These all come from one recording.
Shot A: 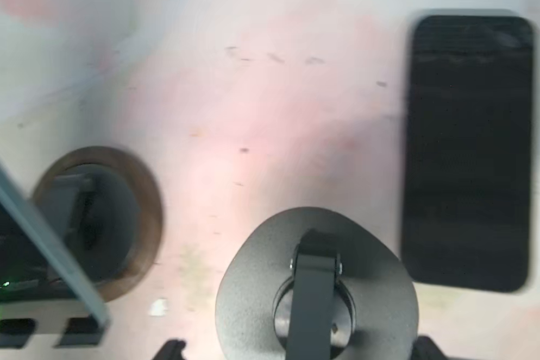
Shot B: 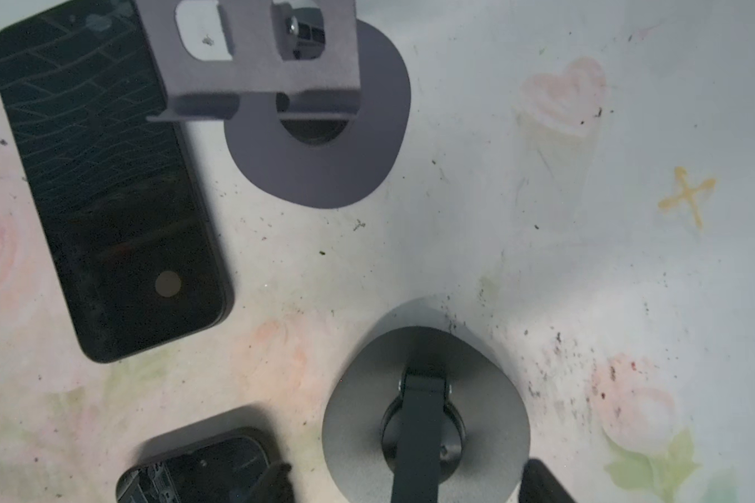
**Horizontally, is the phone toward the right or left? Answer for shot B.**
Left.

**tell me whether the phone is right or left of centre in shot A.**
Right.

